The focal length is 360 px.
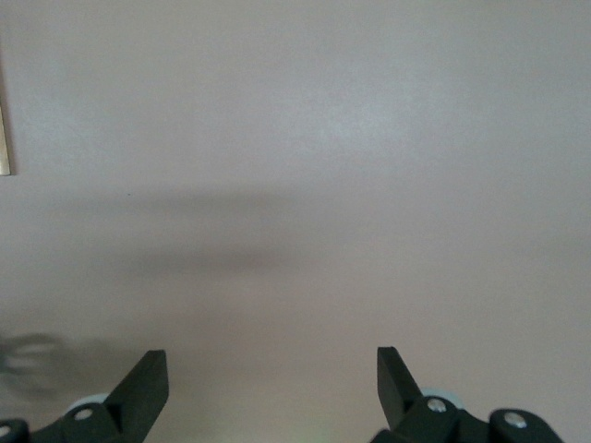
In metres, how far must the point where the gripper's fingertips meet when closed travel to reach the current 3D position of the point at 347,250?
0.439

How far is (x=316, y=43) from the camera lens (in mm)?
532

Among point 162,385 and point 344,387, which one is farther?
point 344,387

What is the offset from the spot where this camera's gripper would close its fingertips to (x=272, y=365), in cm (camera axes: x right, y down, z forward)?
(-3.3, 19.3, 46.7)

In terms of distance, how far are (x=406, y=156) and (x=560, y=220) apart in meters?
0.280

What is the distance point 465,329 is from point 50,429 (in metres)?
0.646

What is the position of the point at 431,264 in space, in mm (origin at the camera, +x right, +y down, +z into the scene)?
(224, 70, 598)

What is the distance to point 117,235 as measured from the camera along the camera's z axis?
1.922 feet

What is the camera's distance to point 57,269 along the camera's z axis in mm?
595

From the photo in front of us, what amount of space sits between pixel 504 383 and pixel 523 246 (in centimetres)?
25.5

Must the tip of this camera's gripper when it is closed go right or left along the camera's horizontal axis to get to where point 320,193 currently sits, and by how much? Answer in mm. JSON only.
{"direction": "right", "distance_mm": 48}

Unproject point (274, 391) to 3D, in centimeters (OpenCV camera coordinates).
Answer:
(-4.2, 30.4, 64.0)

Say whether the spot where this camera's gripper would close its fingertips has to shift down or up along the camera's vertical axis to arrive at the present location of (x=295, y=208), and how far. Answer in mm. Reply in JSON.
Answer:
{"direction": "up", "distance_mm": 84}

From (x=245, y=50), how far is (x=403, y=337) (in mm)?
537

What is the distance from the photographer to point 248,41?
531 mm

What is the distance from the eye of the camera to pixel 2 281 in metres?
0.598

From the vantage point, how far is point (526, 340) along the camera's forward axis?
2.049 ft

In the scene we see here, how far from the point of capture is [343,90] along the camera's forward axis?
545 mm

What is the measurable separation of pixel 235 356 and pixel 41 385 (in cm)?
35.3

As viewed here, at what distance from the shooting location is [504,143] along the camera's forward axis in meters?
0.561

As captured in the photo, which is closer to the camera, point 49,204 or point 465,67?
point 465,67

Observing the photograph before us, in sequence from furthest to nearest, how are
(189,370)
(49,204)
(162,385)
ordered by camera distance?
(189,370), (49,204), (162,385)

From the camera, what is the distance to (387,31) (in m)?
0.529

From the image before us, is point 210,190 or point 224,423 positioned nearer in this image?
point 210,190

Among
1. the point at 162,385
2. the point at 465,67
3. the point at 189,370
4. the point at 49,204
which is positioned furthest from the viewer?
the point at 189,370

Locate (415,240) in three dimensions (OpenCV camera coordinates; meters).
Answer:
(0.194, 0.029, 0.590)

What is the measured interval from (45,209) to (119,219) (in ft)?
0.396
